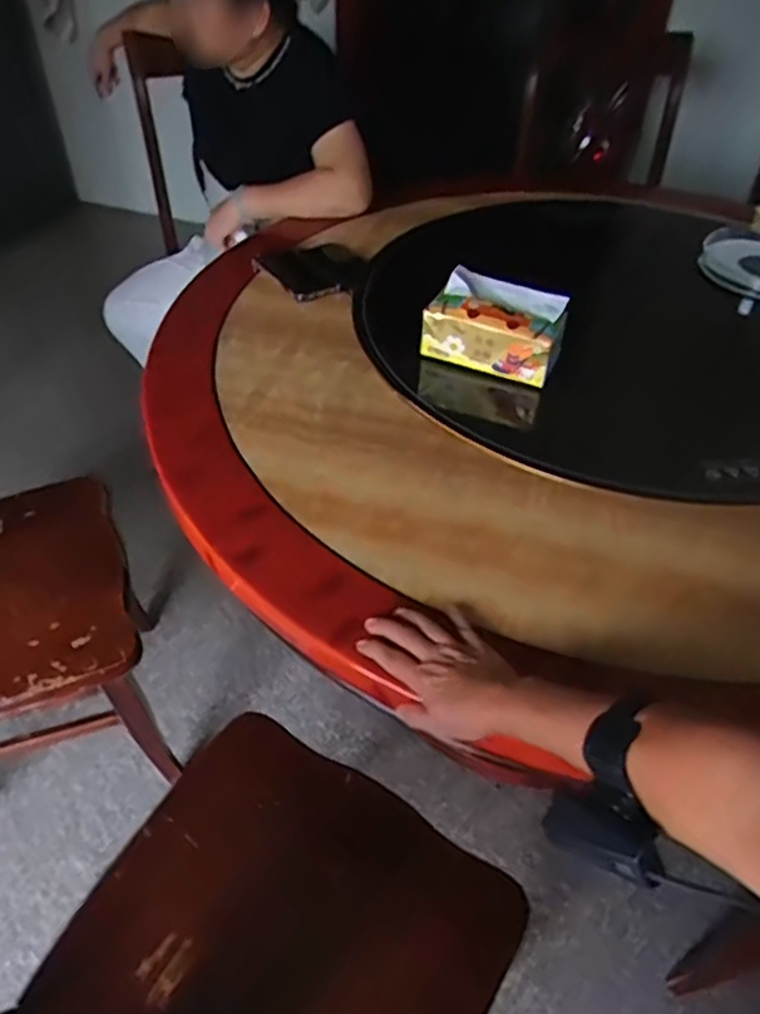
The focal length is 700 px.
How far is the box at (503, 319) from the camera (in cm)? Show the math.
Opposite edges: (426, 307), (560, 345)
Physical size ~ 16.8 cm
Size in the image = sqrt((560 - 426)**2 + (345 - 307)**2) = 139 px
Distance from the camera = focal length * physical size / size in the image = 700 * 16.8 / 139 = 84.6 cm
